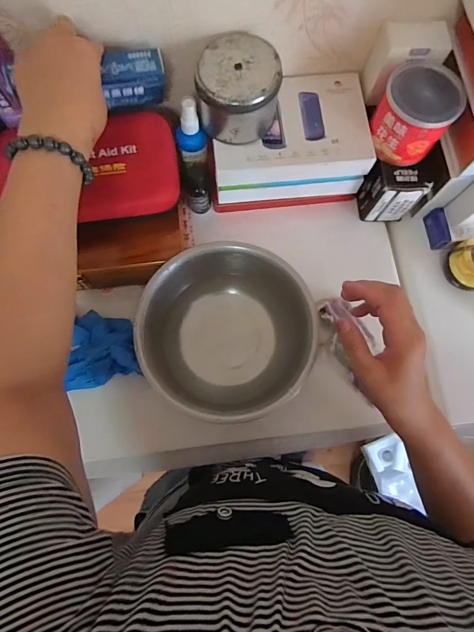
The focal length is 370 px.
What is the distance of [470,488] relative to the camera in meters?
0.352

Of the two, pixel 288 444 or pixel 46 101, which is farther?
pixel 288 444

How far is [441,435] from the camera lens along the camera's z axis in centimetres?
34.3

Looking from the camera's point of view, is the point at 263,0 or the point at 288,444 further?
the point at 288,444

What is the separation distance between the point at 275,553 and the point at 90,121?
0.375m

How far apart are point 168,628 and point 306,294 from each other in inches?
12.67

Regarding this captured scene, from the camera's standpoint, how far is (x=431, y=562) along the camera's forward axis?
0.279 m

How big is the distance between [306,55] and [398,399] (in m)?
0.405

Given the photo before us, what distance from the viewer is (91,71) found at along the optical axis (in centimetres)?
31.5

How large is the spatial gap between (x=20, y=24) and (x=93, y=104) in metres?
0.141

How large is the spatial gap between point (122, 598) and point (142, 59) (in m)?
0.473

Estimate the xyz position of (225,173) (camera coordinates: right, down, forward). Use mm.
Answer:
(-13, -170, 438)

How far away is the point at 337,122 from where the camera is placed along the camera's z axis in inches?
17.61

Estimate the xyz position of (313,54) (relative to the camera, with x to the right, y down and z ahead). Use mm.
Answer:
(91, -312, 436)

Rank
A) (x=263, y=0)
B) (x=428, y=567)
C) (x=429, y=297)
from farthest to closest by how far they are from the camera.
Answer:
(x=429, y=297), (x=263, y=0), (x=428, y=567)

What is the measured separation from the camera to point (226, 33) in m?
0.399

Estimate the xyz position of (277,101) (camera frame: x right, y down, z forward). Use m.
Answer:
(0.049, -0.261, 0.444)

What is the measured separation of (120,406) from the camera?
0.505 metres

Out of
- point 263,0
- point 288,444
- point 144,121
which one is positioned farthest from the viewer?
point 288,444

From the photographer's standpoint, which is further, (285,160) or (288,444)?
(288,444)

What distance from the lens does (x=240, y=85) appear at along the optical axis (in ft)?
1.252

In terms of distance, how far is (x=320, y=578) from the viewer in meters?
0.253

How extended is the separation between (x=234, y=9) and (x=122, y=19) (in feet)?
0.382
